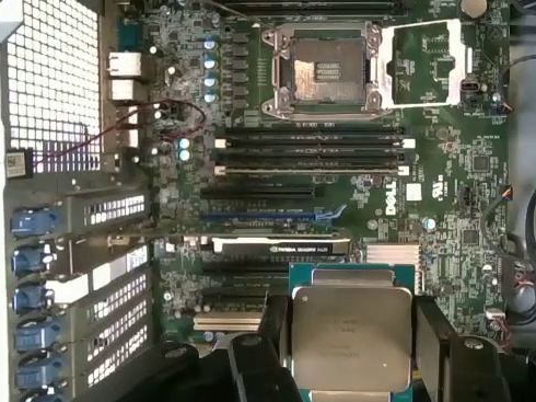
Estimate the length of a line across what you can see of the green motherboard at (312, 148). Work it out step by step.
Actual size ≈ 28.1 cm
Edge pixels: (154, 151), (507, 146)
Size in the image = √((507 − 154)² + (151 − 146)²) = 353 px
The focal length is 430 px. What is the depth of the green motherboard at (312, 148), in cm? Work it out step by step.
Depth = focal length × actual size / size in the image = 430 × 28.1 / 353 = 34.2 cm
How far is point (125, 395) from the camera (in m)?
0.085
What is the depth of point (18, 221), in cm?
22.3
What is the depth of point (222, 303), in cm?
34.7
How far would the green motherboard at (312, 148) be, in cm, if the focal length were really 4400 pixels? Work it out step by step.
Depth = focal length × actual size / size in the image = 4400 × 28.1 / 353 = 350.3 cm
